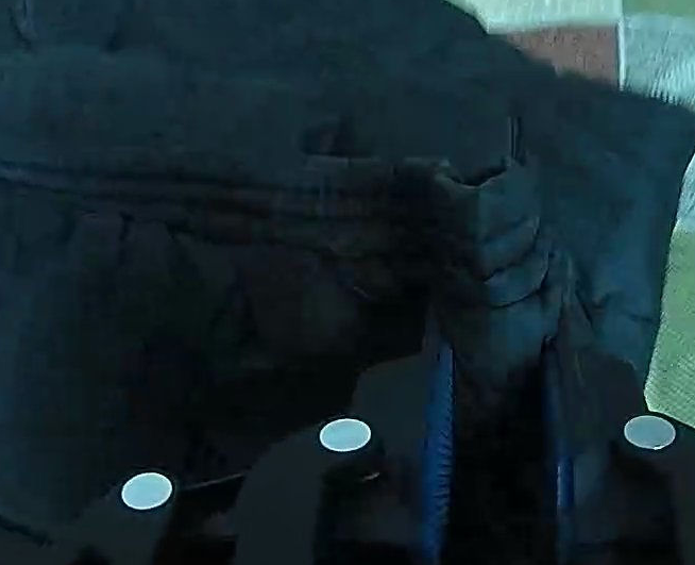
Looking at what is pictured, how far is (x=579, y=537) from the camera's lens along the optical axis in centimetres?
6.8

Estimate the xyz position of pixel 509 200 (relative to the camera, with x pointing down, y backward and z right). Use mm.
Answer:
(-13, -102, 26)

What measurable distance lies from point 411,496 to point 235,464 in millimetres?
102

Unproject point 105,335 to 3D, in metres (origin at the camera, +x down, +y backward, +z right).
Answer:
(0.018, -0.190, -0.073)

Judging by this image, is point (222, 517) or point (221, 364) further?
point (221, 364)

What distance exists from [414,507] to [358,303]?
99mm

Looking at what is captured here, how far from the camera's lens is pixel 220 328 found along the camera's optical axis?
0.18 metres

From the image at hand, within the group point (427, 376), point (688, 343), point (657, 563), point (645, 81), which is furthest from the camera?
point (645, 81)

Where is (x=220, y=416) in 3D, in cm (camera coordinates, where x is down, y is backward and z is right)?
(3.7, -17.5, -3.5)

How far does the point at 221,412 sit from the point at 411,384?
0.10 meters

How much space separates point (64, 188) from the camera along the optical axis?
214 millimetres

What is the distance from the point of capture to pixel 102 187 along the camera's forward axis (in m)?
0.21

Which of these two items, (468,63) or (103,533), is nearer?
(103,533)

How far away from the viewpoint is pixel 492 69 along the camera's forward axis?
0.23 meters

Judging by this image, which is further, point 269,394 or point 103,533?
point 269,394

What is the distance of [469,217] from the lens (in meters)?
0.10

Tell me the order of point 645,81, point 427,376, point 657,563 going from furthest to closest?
point 645,81, point 427,376, point 657,563

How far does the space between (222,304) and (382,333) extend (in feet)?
0.16

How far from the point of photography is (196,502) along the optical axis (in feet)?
0.26

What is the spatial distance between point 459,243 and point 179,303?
0.359ft

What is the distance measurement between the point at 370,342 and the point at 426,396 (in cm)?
7.8

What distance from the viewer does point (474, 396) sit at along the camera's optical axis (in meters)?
0.11

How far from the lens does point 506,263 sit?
10.5 centimetres
